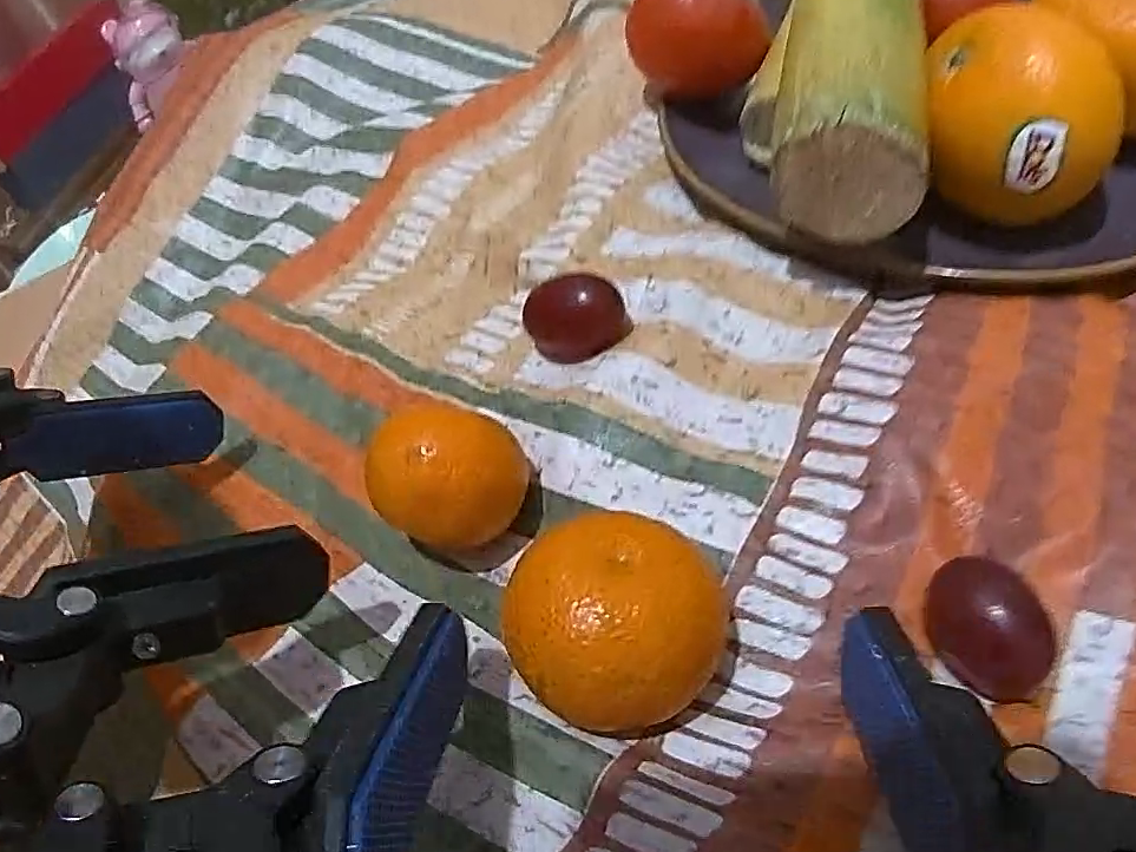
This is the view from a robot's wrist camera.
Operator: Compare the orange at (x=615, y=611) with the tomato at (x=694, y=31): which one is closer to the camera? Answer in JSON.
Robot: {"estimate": "orange"}
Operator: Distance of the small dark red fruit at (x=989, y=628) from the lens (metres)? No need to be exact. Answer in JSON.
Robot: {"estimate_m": 0.11}
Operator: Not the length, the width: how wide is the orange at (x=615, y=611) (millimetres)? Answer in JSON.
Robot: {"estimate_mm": 36}
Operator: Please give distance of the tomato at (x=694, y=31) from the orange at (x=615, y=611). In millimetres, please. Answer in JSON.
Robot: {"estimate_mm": 176}
